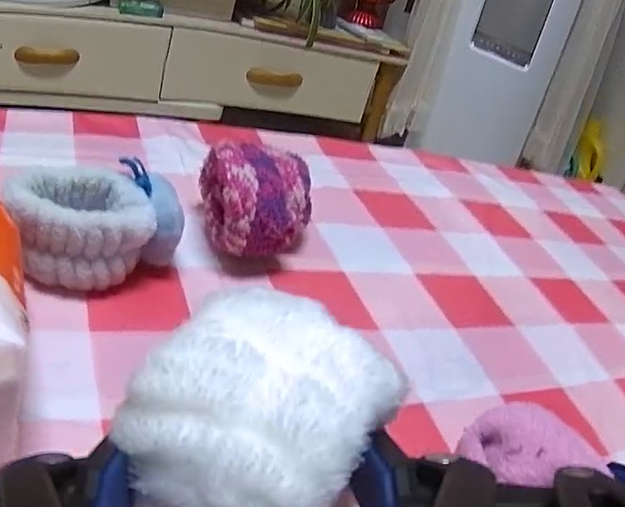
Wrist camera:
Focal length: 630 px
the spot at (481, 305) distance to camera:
41.1 centimetres.
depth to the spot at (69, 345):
27.3 centimetres.
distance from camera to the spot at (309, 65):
148.1 centimetres.
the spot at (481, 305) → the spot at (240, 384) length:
31.7 centimetres.
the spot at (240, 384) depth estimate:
12.1 centimetres.
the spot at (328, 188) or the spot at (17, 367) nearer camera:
The spot at (17, 367).
